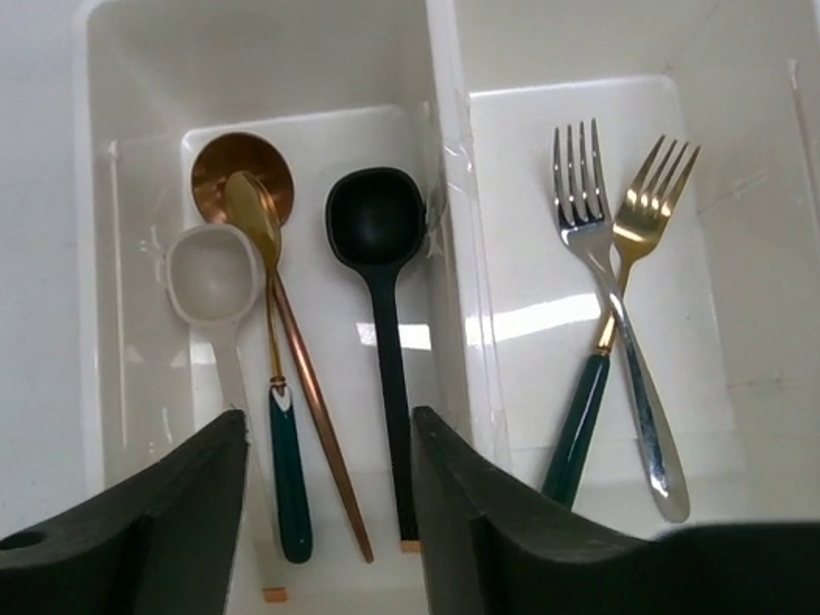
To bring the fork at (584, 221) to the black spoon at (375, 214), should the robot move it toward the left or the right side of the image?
left

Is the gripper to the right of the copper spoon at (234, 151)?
yes

